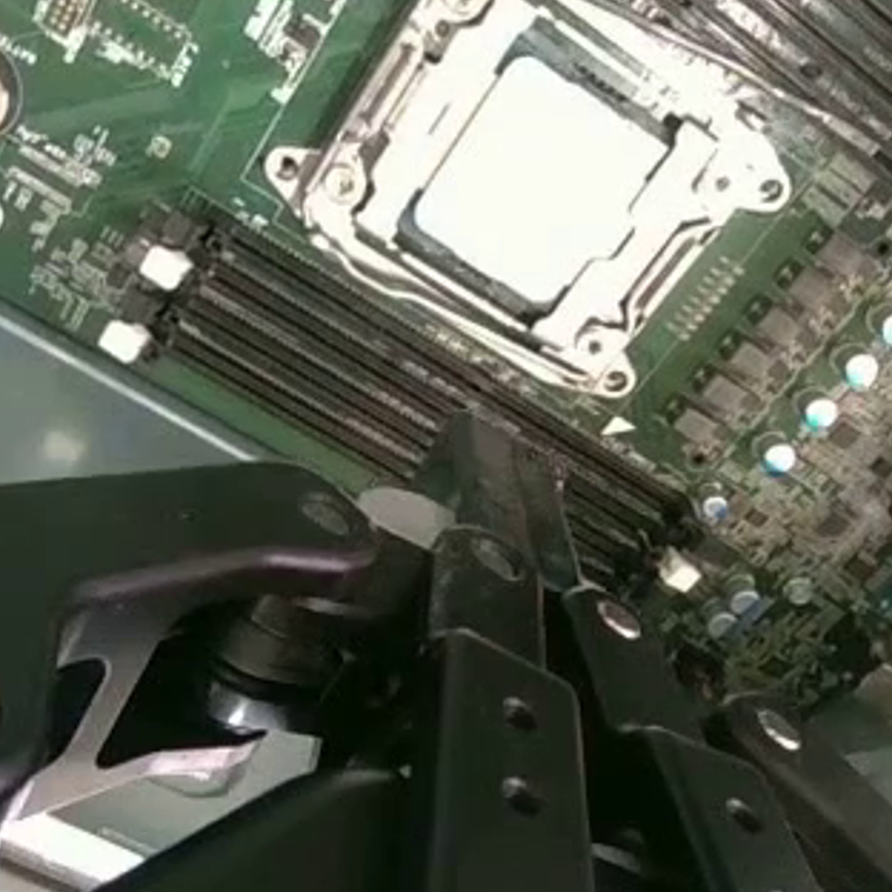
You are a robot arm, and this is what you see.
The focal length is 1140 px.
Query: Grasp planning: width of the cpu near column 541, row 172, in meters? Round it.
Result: 0.04 m
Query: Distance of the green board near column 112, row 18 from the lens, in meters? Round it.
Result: 0.24 m
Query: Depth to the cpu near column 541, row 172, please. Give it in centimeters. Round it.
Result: 25 cm
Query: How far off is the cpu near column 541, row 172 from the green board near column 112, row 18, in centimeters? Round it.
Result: 10 cm
